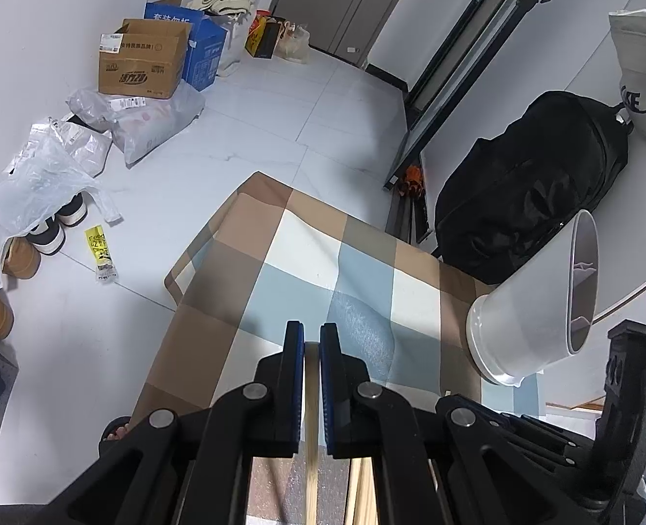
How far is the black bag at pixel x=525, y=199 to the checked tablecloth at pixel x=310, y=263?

0.388 metres

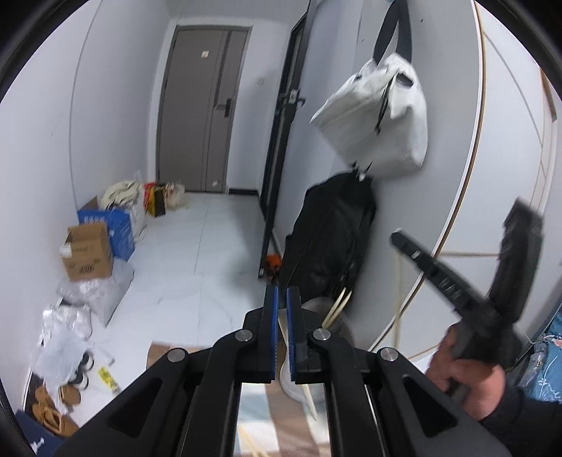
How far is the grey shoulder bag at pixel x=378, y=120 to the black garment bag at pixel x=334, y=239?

0.279 metres

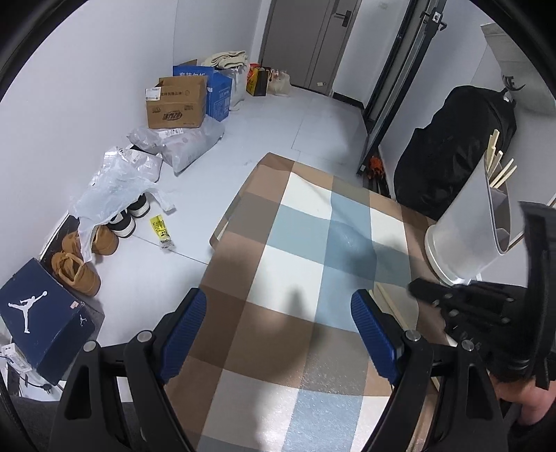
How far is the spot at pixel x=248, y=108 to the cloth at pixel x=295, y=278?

1.493 metres

